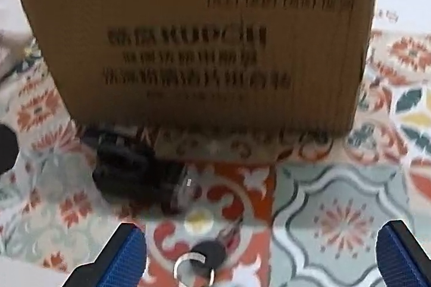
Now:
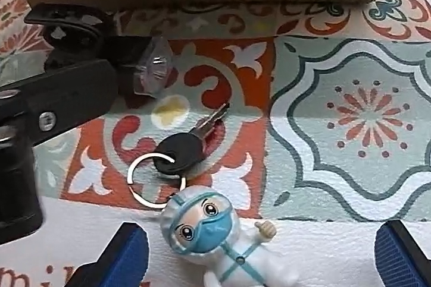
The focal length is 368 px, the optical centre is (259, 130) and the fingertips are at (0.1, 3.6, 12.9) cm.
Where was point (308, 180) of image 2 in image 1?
[300, 274]
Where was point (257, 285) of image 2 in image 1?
out of view
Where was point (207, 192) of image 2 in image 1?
[234, 284]
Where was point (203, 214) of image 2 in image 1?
out of view
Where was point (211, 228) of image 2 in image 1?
out of view
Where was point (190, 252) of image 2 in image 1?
out of view
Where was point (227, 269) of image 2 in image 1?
out of view
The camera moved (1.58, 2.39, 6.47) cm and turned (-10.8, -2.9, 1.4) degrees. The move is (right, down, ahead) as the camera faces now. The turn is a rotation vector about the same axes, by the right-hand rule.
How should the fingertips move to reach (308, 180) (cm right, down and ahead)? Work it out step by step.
Same point in image 1: (300, 274)
Lens distortion: too large to triangulate
Estimated depth ~ 14.4 cm
Right of the camera = (x - centre x) * depth / focal length = (308 - 259) * 14.4 / 368 = 1.9 cm
Down from the camera = (y - centre y) * depth / focal length = (180 - 130) * 14.4 / 368 = 2.0 cm
From the fingertips = (right, down, depth) - fingertips = (1.9, 2.0, 14.4) - (0.1, 3.6, 12.9) = (1.8, -1.6, 1.5) cm
If I closed now, would that point be between the fingertips? no
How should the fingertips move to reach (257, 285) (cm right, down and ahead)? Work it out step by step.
Same point in image 1: out of view, so can't triangulate
Estimated depth ~ 10.9 cm
Right of the camera ~ -0.1 cm
Down from the camera ~ 4.9 cm
From the fingertips = (right, down, depth) - fingertips = (-0.1, 4.9, 10.9) - (0.1, 3.6, 12.9) = (-0.2, 1.3, -2.0) cm
If I closed now, would that point be between the fingertips? yes
